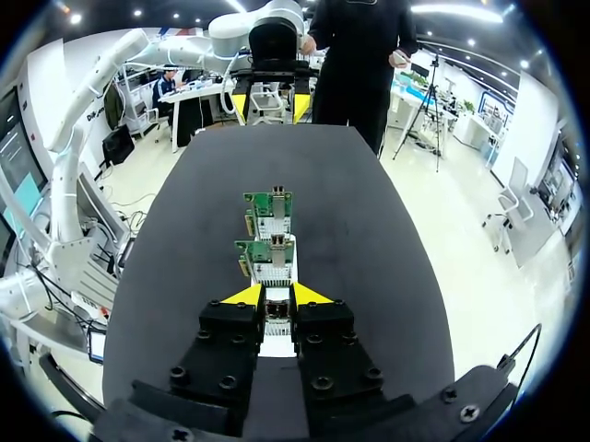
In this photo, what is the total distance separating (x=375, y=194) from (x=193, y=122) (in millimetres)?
2349

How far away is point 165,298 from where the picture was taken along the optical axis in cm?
29.2

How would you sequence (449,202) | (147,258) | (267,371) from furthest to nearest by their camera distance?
1. (449,202)
2. (147,258)
3. (267,371)

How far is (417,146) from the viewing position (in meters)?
2.254

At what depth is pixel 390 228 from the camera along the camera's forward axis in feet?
1.255

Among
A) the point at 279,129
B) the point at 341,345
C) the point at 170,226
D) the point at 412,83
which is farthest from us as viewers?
the point at 412,83

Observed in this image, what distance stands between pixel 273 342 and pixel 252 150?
0.538m

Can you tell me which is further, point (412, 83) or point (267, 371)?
point (412, 83)

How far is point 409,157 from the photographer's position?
205.2 cm

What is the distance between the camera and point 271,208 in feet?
0.873

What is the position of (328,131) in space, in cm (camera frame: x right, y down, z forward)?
(16.9, -32.0, 68.2)

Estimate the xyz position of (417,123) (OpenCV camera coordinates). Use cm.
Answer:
(224.5, -154.6, 246.2)

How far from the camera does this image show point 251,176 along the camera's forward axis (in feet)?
1.675

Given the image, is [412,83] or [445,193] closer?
[445,193]

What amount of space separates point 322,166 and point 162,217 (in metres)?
0.452

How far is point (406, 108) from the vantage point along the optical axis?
2247 mm

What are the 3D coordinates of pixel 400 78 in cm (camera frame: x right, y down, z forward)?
(206.0, -242.3, 235.0)

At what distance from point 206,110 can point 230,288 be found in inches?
96.65

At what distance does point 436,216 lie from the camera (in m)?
1.420

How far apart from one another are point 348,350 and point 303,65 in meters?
0.330

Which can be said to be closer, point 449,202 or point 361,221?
point 361,221

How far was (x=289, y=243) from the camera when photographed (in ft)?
0.660

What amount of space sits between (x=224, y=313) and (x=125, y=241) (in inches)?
69.29
